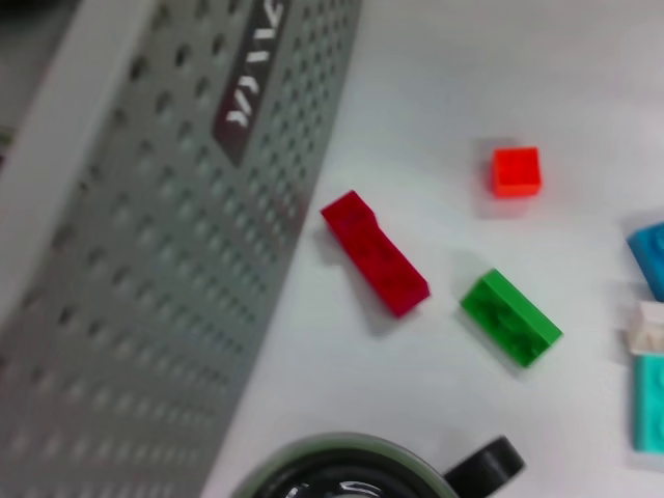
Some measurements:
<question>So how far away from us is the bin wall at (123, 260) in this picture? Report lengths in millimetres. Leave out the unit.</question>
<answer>116</answer>
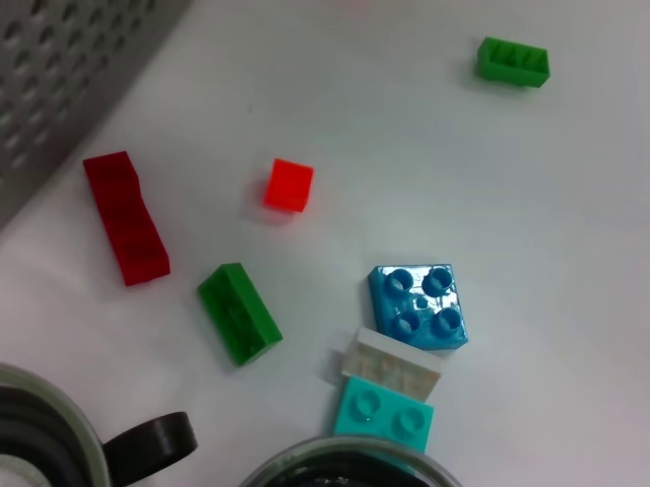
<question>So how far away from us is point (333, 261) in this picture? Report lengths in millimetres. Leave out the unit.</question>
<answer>238</answer>
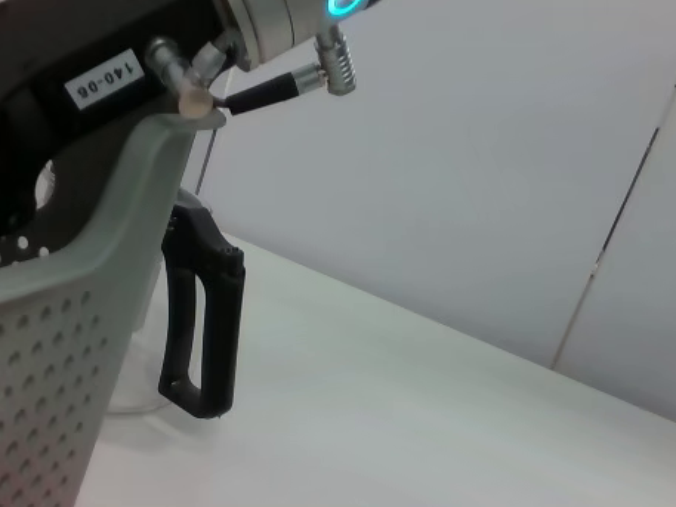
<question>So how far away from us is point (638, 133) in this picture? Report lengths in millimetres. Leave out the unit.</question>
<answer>809</answer>
